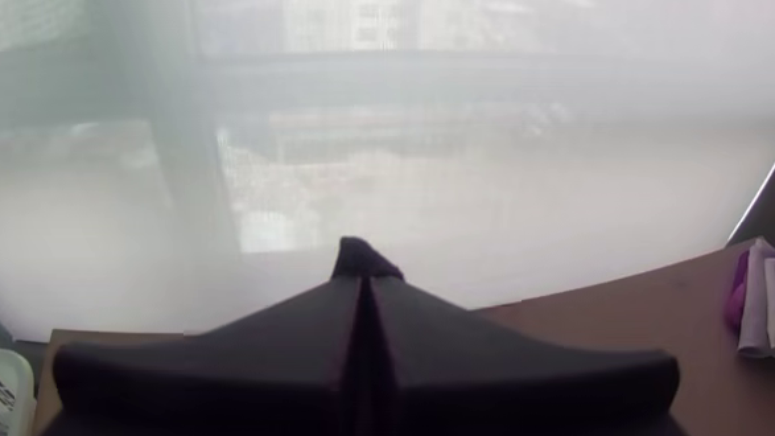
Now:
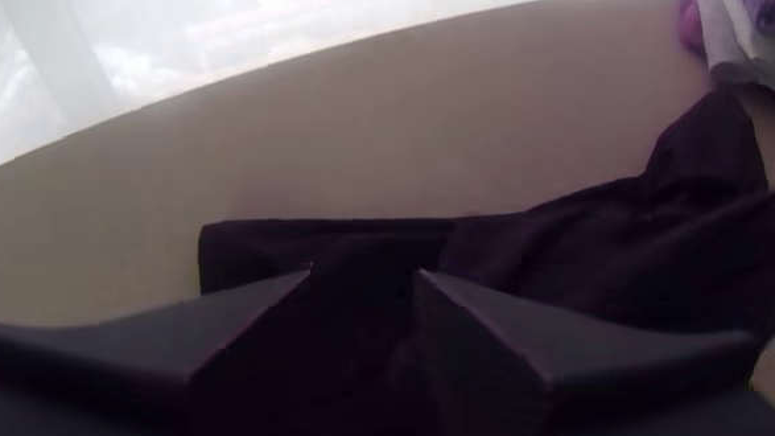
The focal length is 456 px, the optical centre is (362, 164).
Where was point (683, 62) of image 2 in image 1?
[719, 339]
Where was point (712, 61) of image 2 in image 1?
[741, 344]
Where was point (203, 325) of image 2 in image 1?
on the gripper
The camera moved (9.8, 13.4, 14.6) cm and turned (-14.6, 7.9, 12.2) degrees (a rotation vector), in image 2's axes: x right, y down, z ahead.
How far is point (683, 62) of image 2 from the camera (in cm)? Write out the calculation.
Same point in image 1: (719, 339)
Lens distortion: too large to triangulate
Estimated depth ~ 43.5 cm
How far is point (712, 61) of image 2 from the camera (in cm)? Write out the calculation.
Same point in image 1: (741, 344)
Lens distortion: too large to triangulate
Estimated depth ~ 40.3 cm
